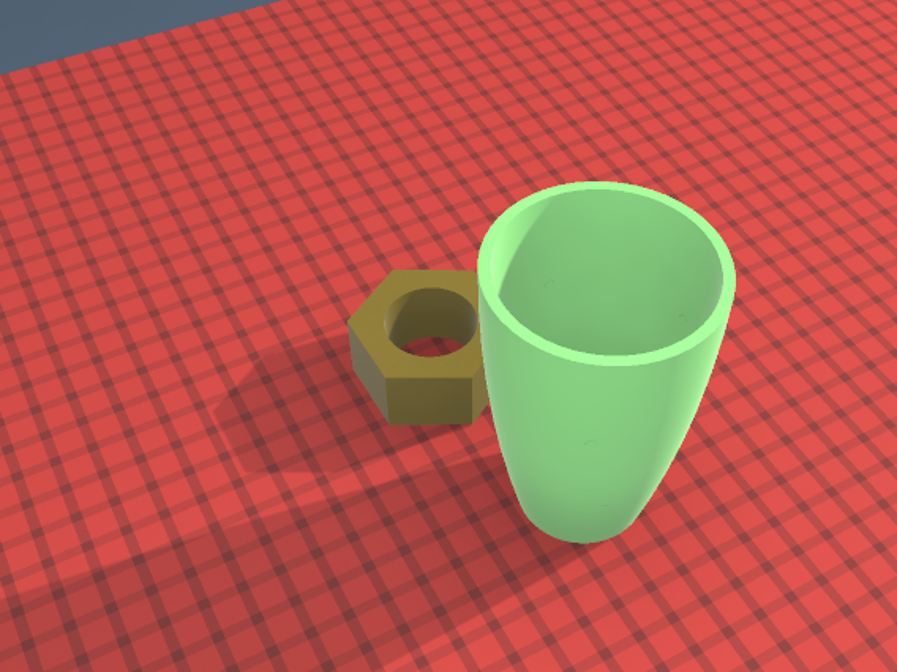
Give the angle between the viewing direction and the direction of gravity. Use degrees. About 41°
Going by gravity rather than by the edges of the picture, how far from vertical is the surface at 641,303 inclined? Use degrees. About 5°
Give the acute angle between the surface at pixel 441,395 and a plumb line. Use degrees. About 0°
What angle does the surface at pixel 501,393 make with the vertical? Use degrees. About 5°
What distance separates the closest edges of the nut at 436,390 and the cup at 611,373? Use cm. About 1.3cm
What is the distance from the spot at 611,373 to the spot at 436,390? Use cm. About 8.8cm
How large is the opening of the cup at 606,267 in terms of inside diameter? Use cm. About 4.8cm
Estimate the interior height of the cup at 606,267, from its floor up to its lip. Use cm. About 7.4cm
